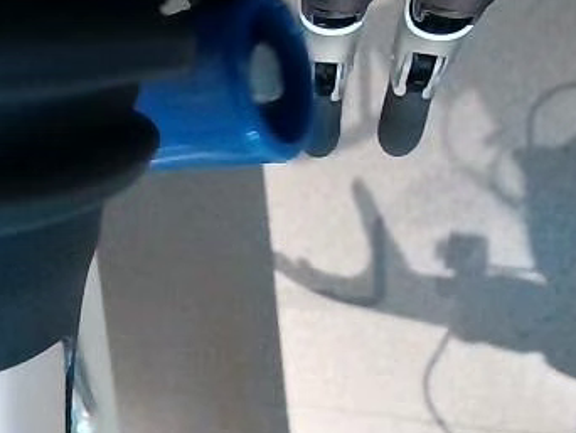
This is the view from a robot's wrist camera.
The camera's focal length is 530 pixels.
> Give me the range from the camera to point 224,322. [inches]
About 24.1 in
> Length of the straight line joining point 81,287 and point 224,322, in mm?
About 546 mm
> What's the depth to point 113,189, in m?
About 0.067 m
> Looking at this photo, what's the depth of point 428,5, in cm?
About 13.0 cm
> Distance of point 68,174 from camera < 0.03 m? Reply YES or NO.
NO
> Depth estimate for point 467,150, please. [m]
About 0.497 m
